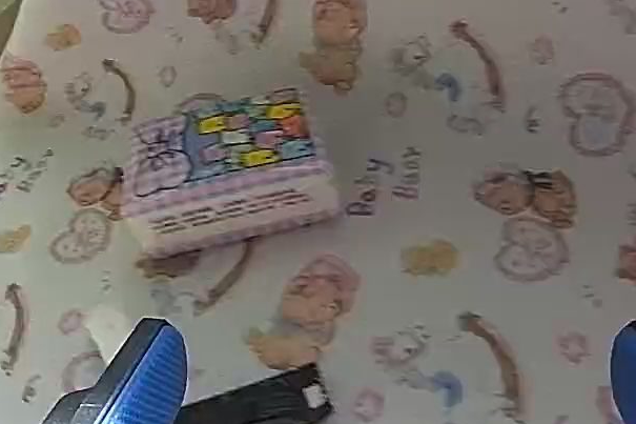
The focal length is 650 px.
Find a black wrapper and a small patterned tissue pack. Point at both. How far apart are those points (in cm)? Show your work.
Black wrapper: at (254, 418), depth ≈ 17.1 cm
Small patterned tissue pack: at (233, 170), depth ≈ 21.3 cm
Difference across the image ≈ 7.1 cm
Depth difference = 21.3 - 17.1 = 4.2 cm
Distance = √(difference across the image² + depth difference²) = √(7.1² + 4.2²) = 8.2 cm
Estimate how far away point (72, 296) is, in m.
0.210
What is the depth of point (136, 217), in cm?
20.4
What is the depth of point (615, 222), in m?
0.225
